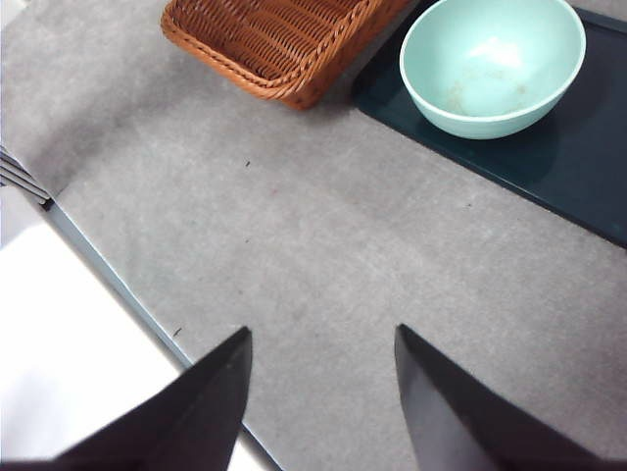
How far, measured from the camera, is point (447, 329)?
11.82 inches

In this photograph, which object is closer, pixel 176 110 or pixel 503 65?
pixel 503 65

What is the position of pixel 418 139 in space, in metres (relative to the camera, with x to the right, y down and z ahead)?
(0.080, -0.077, 0.361)

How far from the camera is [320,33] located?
435mm

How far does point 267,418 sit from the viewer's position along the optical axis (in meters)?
0.31

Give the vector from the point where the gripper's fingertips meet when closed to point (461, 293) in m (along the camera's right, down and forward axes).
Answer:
(0.096, 0.012, 0.183)

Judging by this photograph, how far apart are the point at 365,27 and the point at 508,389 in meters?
0.30

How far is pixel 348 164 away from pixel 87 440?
32.2 cm

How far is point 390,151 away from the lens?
1.207 ft

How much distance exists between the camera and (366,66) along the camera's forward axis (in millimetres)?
405

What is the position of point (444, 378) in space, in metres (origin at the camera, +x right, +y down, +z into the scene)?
(0.025, 0.029, 0.090)

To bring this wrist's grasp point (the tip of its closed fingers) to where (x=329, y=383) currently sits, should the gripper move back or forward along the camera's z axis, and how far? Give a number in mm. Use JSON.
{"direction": "forward", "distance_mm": 185}

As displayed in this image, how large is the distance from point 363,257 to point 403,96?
14.9cm

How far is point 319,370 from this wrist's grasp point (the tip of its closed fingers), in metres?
0.20

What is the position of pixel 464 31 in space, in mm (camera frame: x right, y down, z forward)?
(114, -160, 352)

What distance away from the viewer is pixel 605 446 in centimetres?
25.1

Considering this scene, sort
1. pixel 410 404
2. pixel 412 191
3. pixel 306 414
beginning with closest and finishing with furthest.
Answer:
1. pixel 410 404
2. pixel 306 414
3. pixel 412 191

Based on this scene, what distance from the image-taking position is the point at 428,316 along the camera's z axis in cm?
30.7

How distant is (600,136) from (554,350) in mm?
158

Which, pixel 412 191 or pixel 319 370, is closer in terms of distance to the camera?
pixel 319 370

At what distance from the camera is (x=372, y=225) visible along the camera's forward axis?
1.134 ft

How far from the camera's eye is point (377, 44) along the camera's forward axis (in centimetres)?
41.5

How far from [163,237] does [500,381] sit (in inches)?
11.67

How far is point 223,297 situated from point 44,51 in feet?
1.49

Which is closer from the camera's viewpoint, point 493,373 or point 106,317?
point 493,373

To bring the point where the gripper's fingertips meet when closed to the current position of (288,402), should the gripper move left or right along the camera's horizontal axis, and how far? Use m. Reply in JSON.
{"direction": "left", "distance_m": 0.024}

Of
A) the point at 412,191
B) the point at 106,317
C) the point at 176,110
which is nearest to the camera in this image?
the point at 412,191
